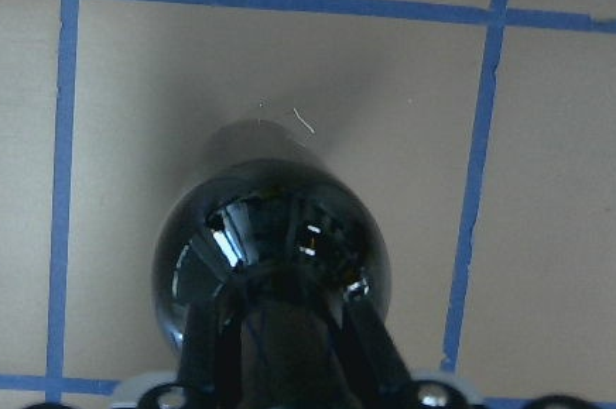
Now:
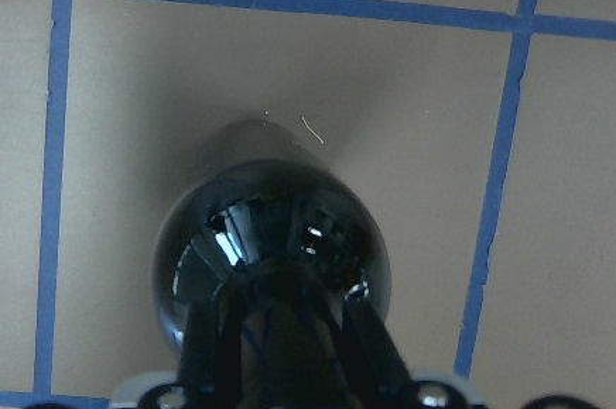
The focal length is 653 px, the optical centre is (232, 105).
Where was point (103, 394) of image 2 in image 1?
[112, 376]
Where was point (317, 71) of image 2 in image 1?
[307, 65]
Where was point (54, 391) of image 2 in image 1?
[66, 374]
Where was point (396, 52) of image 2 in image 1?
[380, 46]
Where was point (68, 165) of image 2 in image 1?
[77, 157]
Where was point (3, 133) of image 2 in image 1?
[16, 128]
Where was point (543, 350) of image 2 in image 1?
[527, 326]
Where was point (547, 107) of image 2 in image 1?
[522, 95]
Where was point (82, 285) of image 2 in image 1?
[91, 271]
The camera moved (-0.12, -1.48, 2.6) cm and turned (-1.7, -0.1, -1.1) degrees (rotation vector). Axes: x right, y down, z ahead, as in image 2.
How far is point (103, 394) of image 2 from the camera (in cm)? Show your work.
Same point in image 1: (112, 376)
Lens distortion: small
Corrected for the turn = (112, 376) rotated by (1.7, 0.1, 1.1) degrees = (110, 351)
Disparity in y = 351 - 394 = -43 px
Pixels from centre = 351 - 105 = 246 px
Depth = (focal length · move down - pixels from centre · move ahead) / disparity = (653 · (-1.48) - 246 · 2.6) / (-43) = (-966.44 - 639.6) / (-43) = -1606.04 / (-43) = 37.3 cm
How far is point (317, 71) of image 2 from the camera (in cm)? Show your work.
Same point in image 1: (307, 65)
Lens distortion: small
Corrected for the turn = (307, 65) rotated by (1.7, 0.1, 1.1) degrees = (309, 47)
Disparity in y = 47 - 71 = -24 px
Pixels from centre = 47 - 105 = -58 px
Depth = (focal length · move down - pixels from centre · move ahead) / disparity = (653 · (-1.48) - (-58) · 2.6) / (-24) = (-966.44 - (-150.8)) / (-24) = -815.64 / (-24) = 34.0 cm
